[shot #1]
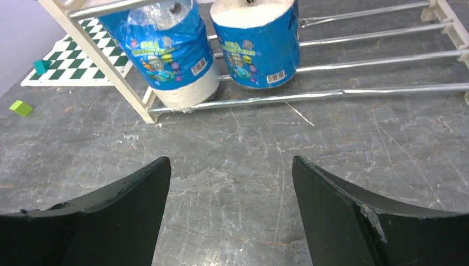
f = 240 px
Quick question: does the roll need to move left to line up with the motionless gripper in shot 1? Yes
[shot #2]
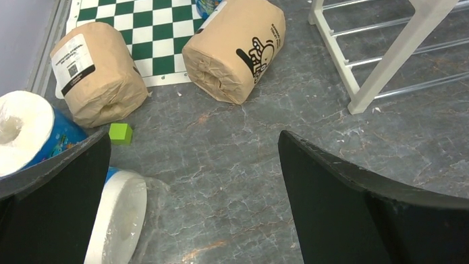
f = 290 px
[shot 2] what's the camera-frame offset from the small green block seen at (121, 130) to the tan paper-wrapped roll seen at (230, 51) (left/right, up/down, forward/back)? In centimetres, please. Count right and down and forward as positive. (14.8, -10.2, -5.0)
